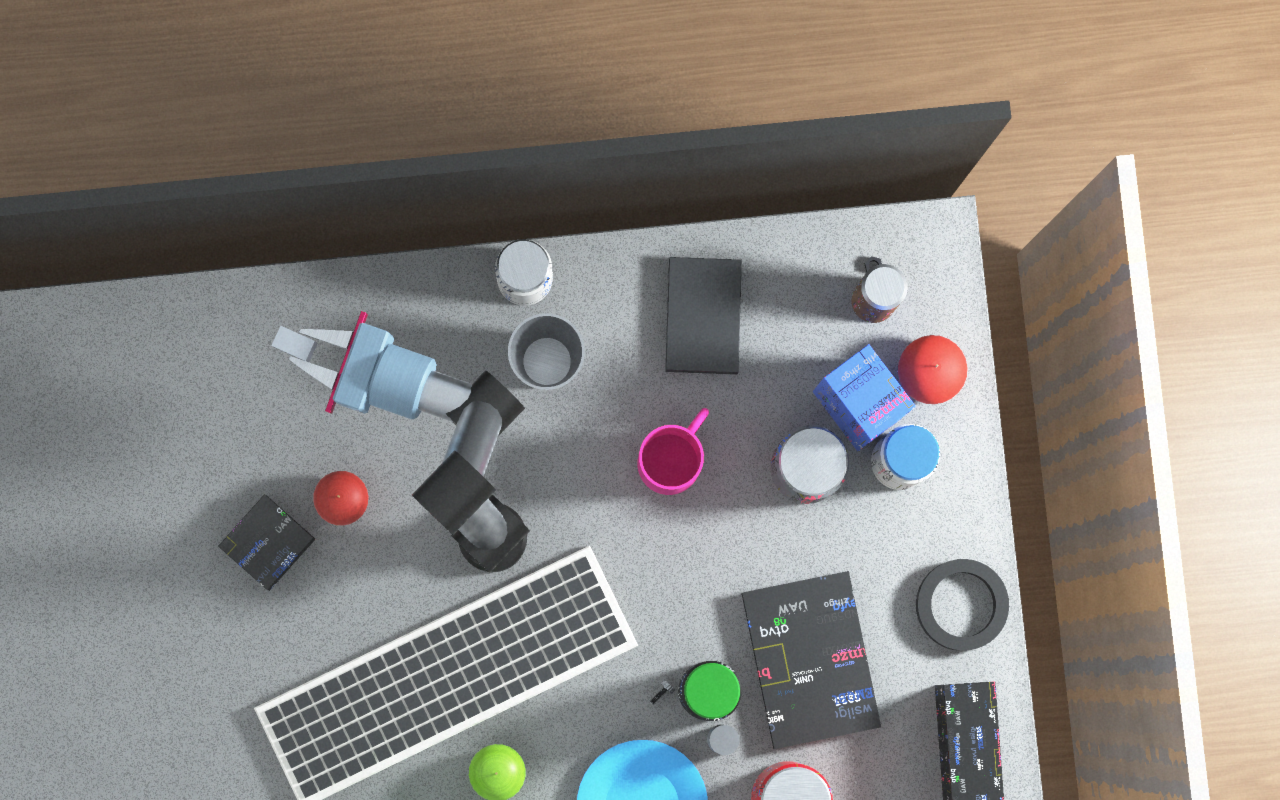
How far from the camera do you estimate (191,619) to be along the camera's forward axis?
3.631 metres

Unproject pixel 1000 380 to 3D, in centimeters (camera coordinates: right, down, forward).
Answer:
(50.7, -2.7, 436.2)

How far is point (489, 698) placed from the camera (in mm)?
3613

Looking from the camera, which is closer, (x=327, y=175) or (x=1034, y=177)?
(x=327, y=175)

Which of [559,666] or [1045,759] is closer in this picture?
[559,666]

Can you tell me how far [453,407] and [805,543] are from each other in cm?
48.6

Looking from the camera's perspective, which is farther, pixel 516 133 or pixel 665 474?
pixel 516 133

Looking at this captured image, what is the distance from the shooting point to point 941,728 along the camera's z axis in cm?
360.0

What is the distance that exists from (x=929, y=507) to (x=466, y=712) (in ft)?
1.953

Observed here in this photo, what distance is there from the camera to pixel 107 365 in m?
3.657

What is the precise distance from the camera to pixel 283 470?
3.650m

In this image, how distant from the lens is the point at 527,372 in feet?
12.017

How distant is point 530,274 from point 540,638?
42.7 centimetres

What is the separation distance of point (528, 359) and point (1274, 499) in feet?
4.094

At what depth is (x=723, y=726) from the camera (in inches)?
140.33

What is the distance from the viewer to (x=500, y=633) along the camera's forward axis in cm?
362.3

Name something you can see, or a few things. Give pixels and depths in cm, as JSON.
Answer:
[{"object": "box", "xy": [266, 542], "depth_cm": 361.2}]

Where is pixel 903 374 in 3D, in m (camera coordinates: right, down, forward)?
(0.308, -0.030, 3.622)
